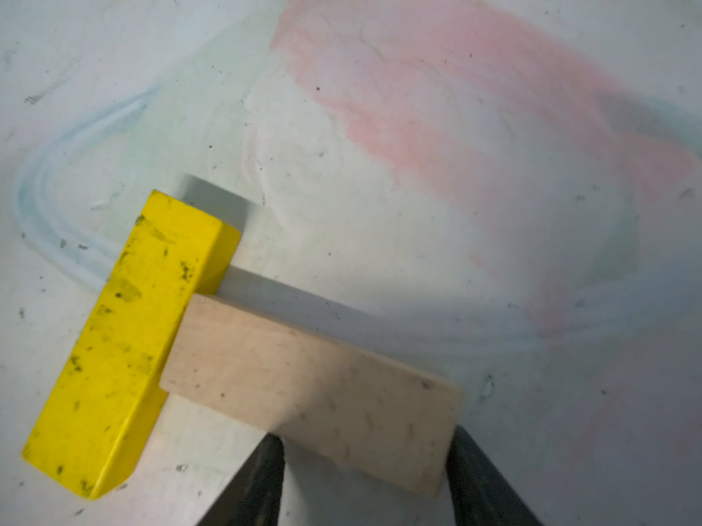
Input: How far left/right, up/down and in/out from the fingertips is the tan block located at x=310, y=391?
Output: 0.6 inches to the left, 0.7 inches up, 0.0 inches forward
Input: In gripper terms, how much left/right and up/down until the tool tip points at the yellow block located at x=127, y=346?
Output: 3.0 inches to the left, 0.9 inches up
Input: How much more must the gripper move forward for its fingers to be level with the yellow block located at x=127, y=346?
Output: 0.6 inches
